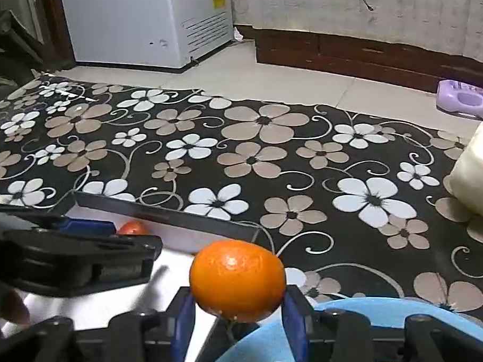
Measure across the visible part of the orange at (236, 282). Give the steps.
True size ≈ 2.8 cm
Edges: (227, 318), (247, 243)
Size in pixels = √((247 - 227)² + (318 - 243)²) = 78 px
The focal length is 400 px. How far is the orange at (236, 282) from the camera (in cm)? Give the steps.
Depth = focal length × true size / size in pixels = 400 × 2.8 / 78 = 14.4 cm
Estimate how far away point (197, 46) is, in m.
1.913
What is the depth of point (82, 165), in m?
0.434
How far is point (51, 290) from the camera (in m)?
0.150
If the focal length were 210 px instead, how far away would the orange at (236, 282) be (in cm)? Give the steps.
Depth = focal length × true size / size in pixels = 210 × 2.8 / 78 = 7.5 cm
